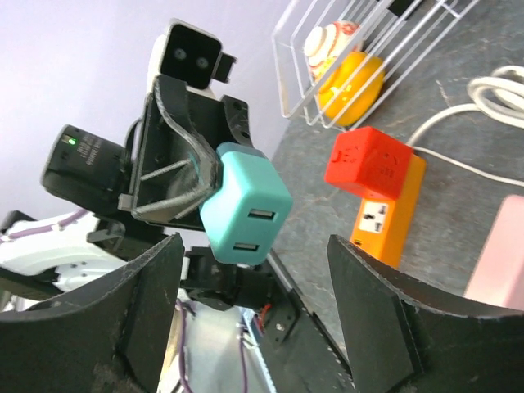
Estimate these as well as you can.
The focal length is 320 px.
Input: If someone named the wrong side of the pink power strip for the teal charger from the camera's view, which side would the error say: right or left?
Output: right
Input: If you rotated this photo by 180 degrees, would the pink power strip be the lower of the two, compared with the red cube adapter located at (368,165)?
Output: no
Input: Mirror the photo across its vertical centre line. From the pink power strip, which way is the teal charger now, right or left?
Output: right
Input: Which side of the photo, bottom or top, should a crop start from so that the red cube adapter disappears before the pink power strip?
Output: top
